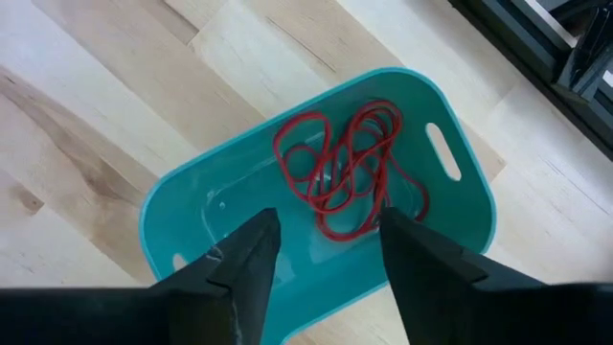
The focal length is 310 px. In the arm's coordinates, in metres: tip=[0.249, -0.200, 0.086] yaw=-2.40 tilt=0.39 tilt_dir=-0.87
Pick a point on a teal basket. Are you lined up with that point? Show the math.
Teal basket: at (192, 216)
Spot straight below the gripper: (319, 203)
Offset right in the image ≈ -0.076 m
Offset up in the image ≈ -0.008 m
Image right, in the arm's axes = (cos(yaw), sin(yaw)) = (cos(-2.40), sin(-2.40)) = (-0.737, -0.675)
Image up, in the arm's axes = (-sin(yaw), cos(yaw)) = (0.675, -0.737)
Move = offset right × image right + offset up × image up = -0.076 × (-0.737, -0.675) + (-0.008) × (0.675, -0.737) = (0.051, 0.057) m
New position = tip + move = (0.249, -0.200) + (0.051, 0.057) = (0.300, -0.143) m
Length of the move = √(0.051² + 0.057²) = 0.076 m
Lined up (within 0.02 m)? 0.076 ≥ 0.02, so no
